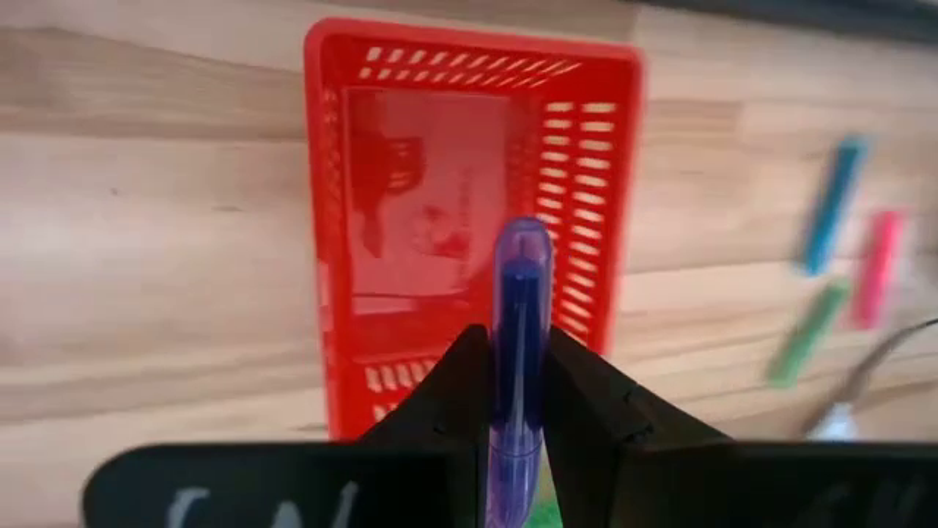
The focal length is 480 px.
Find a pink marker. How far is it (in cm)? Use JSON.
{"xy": [887, 222], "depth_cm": 31.6}
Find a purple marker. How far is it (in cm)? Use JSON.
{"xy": [522, 251], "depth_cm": 8.5}
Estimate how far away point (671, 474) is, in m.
0.05
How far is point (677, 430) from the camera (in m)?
0.06
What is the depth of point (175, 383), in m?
0.20
